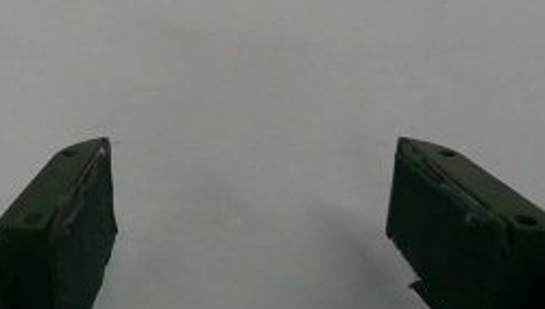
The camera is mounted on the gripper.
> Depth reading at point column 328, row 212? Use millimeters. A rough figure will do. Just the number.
125
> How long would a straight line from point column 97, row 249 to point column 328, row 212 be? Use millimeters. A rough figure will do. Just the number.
64
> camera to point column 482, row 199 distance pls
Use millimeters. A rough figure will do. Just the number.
75
